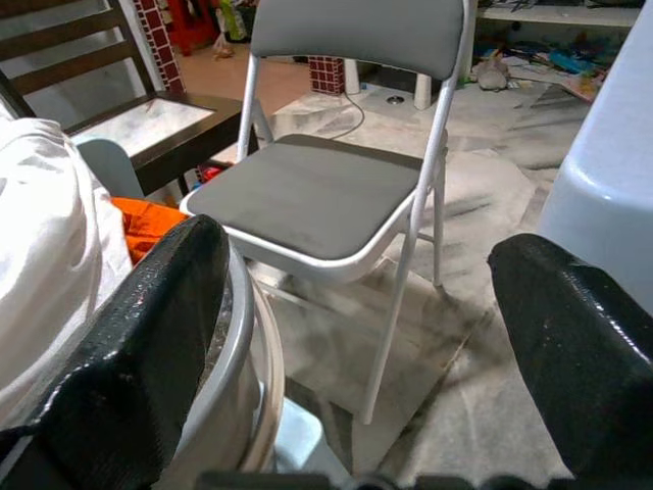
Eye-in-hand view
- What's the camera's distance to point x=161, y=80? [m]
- 1.269 metres.
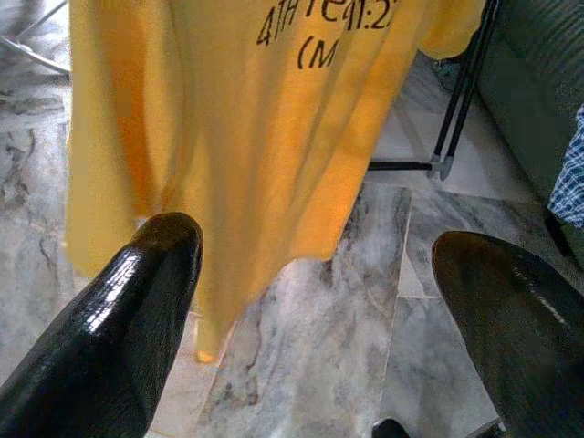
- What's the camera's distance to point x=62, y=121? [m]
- 0.925 metres.
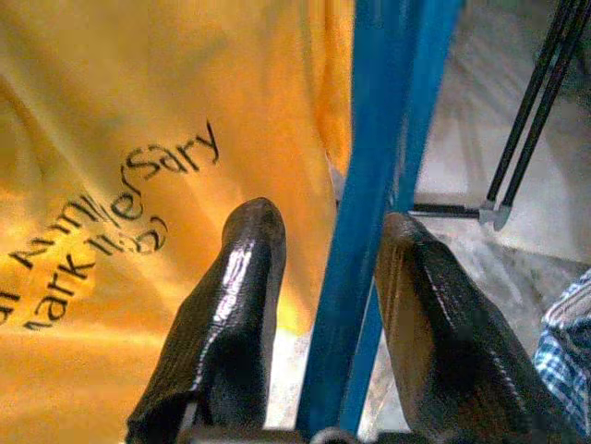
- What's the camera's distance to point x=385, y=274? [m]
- 0.088 metres.
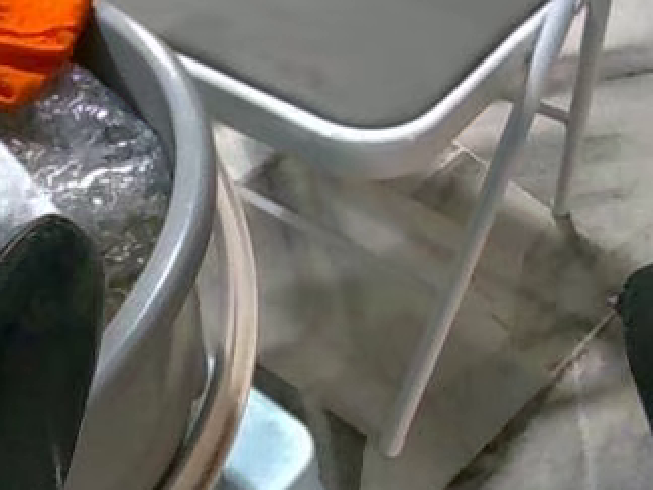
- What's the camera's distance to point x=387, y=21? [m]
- 0.680 metres.
